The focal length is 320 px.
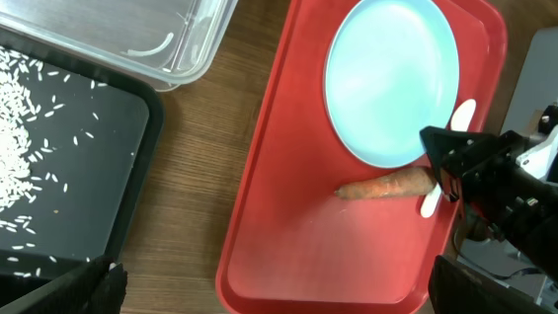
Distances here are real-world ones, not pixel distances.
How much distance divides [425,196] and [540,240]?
15.7cm

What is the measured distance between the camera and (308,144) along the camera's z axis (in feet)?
1.079

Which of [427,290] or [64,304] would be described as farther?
[427,290]

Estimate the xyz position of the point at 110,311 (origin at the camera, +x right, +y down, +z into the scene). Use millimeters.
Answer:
(-47, 43, 88)

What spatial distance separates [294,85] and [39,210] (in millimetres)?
240

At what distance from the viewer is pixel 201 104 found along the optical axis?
11.16 inches

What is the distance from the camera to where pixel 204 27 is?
0.260m

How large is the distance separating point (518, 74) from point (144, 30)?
48.6 cm

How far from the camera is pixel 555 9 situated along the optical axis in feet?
1.496

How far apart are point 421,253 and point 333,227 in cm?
15.0

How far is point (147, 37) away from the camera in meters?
0.253

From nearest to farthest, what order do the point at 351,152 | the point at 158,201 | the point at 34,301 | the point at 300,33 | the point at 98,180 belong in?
1. the point at 34,301
2. the point at 98,180
3. the point at 158,201
4. the point at 300,33
5. the point at 351,152

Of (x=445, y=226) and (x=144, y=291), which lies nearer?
(x=144, y=291)

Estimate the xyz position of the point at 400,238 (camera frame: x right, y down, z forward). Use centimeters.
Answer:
(15.3, 10.2, 40.2)

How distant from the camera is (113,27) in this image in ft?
0.797

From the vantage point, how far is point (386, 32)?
344 millimetres

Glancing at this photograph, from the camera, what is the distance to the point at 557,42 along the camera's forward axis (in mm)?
422

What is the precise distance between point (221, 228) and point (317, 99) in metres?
0.159

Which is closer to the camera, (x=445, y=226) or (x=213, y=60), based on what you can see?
(x=213, y=60)

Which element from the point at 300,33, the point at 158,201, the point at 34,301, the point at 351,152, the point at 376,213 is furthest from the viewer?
the point at 376,213

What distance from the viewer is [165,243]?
0.948ft

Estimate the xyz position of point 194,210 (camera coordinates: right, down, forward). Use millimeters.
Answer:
(-78, 50, 295)

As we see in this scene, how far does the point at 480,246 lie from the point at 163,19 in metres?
0.473
